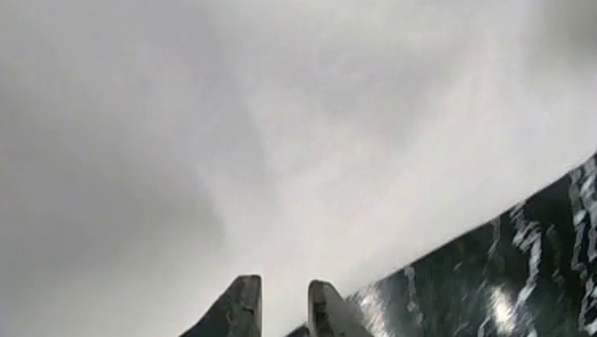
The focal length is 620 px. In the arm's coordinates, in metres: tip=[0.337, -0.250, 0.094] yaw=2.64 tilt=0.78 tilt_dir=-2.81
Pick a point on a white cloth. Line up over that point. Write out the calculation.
White cloth: pixel (132, 69)
Where the gripper would land: (155, 208)
Gap right in the picture ≈ -0.006 m
Gap up in the picture ≈ 0.048 m
Picture right, in the arm's axes = (cos(yaw), sin(yaw)) = (cos(2.64), sin(2.64)) = (-0.877, 0.481)
Picture up, in the arm's axes = (-sin(yaw), cos(yaw)) = (-0.481, -0.877)
Move = gap right * picture right + gap up * picture up = -0.006 * (-0.877, 0.481) + 0.048 * (-0.481, -0.877) = (-0.018, -0.045) m
Target = tip + move = (0.337, -0.250) + (-0.018, -0.045) = (0.319, -0.295) m
Length of the move = sqrt((-0.018)^2 + (-0.045)^2) = 0.048 m
Lined up before moving (within 0.02 m)? 0.048 >= 0.02, so no
